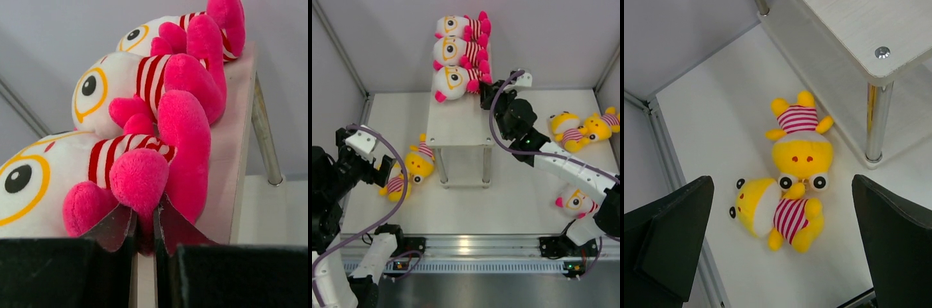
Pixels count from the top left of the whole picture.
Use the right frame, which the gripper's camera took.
Input: In gripper-forward terms, how far away is the shelf leg @ (875,121) from the tips?
Output: 15.1 cm
Input: Give the horizontal offset in the image from the fingertips to the shelf leg @ (875,121).
Output: Right: 11.5 cm
